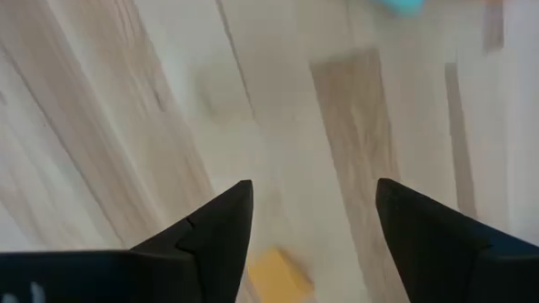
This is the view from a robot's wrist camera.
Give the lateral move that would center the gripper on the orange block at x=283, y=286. 1.4 cm to the left.
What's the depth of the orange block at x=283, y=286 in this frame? Approximately 22.2 cm.
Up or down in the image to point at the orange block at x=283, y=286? Down.
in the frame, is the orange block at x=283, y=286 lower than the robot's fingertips Yes.
